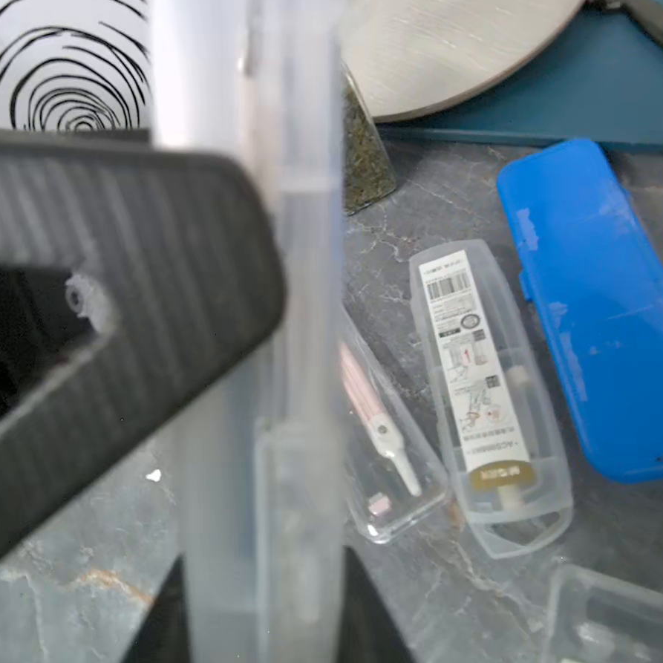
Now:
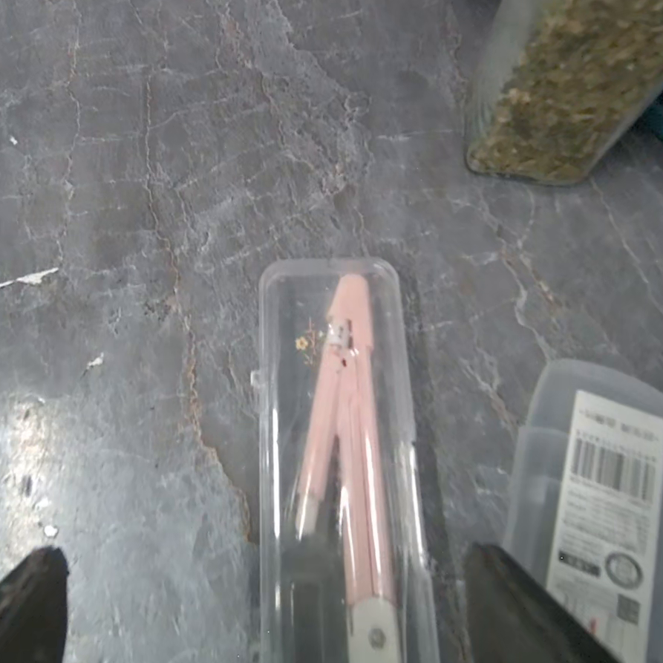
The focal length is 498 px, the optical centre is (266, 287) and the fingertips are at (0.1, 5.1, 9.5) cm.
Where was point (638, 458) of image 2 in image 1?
[457, 273]
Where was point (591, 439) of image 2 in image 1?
[433, 281]
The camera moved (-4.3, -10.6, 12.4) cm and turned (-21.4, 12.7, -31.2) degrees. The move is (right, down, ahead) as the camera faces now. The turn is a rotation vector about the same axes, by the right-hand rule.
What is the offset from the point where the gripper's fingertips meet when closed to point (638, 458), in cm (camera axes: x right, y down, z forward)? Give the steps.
Same point in image 1: (457, 273)
Lens distortion: small
Corrected for the turn = (457, 273) rotated by (21.4, -12.7, 31.2) degrees = (378, 166)
Parallax in y = 166 − 458 = -292 px
Pixels from centre = 166 − 287 = -121 px
Depth = (focal length × move down − pixels from centre × move ahead) ÷ parallax = (498 × (-10.6) − (-121) × 12.4) ÷ (-292) = (-5278.8 − (-1500.4)) ÷ (-292) = -3778.4 ÷ (-292) = 12.9 cm
Right of the camera ≈ 9.7 cm
Down from the camera ≈ 4.1 cm
From the fingertips = (right, down, depth) − fingertips = (9.7, 4.1, 12.9) − (0.1, 5.1, 9.5) = (9.6, -1.0, 3.4) cm
Would the fingertips close on that exact spot? no
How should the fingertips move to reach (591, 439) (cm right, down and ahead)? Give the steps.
Same point in image 1: (433, 281)
Lens distortion: small
Corrected for the turn = (433, 281) rotated by (21.4, -12.7, 31.2) degrees = (355, 160)
Parallax in y = 160 − 439 = -279 px
Pixels from centre = 160 − 287 = -127 px
Depth = (focal length × move down − pixels from centre × move ahead) ÷ parallax = (498 × (-10.6) − (-127) × 12.4) ÷ (-279) = (-5278.8 − (-1574.8)) ÷ (-279) = -3704 ÷ (-279) = 13.3 cm
Right of the camera ≈ 8.7 cm
Down from the camera ≈ 3.8 cm
From the fingertips = (right, down, depth) − fingertips = (8.7, 3.8, 13.3) − (0.1, 5.1, 9.5) = (8.6, -1.3, 3.8) cm
Would the fingertips close on that exact spot? no
